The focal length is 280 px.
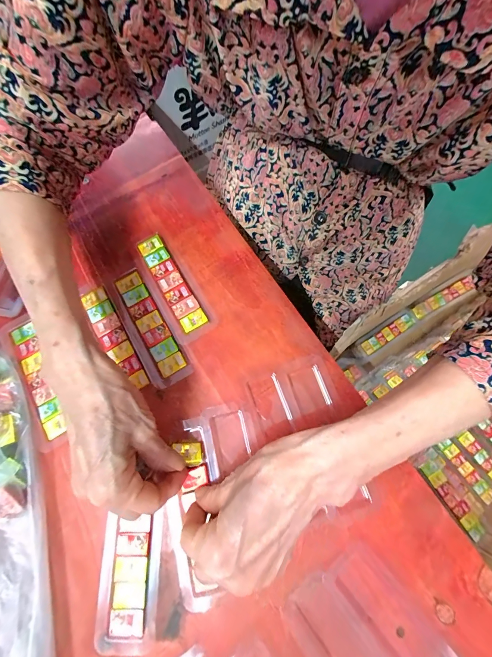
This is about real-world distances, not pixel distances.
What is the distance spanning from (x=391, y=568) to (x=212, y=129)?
0.902 metres

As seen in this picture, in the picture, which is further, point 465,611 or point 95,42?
point 465,611

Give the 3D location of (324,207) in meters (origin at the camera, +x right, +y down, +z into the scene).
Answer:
(0.091, -0.141, 0.319)

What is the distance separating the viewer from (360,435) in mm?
175

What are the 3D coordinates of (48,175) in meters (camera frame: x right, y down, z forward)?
(-0.161, -0.125, 0.226)

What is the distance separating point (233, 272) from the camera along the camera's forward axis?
0.301 metres

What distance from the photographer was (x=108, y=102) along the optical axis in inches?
9.16

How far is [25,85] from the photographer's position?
0.629 feet

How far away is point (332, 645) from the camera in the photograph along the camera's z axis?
0.215 m

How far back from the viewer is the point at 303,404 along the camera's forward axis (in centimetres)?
25.9

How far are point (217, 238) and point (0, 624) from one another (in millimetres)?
375

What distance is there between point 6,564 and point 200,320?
0.252 meters

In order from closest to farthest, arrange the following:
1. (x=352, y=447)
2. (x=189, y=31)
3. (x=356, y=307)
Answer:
1. (x=352, y=447)
2. (x=189, y=31)
3. (x=356, y=307)

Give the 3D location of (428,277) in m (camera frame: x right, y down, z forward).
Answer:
(0.235, -0.066, 0.353)

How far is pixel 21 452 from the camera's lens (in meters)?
0.248

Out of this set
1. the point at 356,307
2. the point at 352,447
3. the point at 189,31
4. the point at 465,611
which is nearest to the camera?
the point at 352,447

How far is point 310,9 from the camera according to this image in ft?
0.502

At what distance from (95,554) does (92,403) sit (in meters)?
0.158

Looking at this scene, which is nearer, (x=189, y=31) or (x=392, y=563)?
(x=189, y=31)

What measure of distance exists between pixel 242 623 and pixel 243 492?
0.450ft

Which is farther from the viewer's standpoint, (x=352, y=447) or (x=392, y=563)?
(x=392, y=563)

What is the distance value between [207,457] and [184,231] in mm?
240

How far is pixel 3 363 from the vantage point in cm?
27.4
